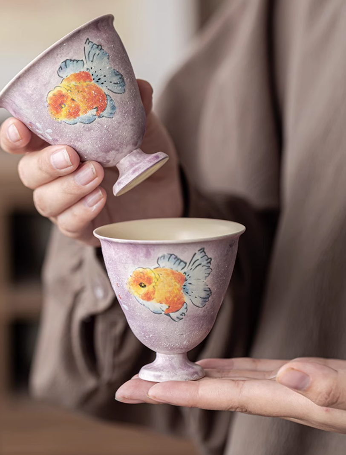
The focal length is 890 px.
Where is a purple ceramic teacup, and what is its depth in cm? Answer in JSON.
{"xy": [170, 284], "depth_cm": 41.8}
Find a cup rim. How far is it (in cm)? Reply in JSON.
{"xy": [230, 235], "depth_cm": 41.9}
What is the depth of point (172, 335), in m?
0.434
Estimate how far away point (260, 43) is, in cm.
61.4
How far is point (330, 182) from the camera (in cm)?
51.7
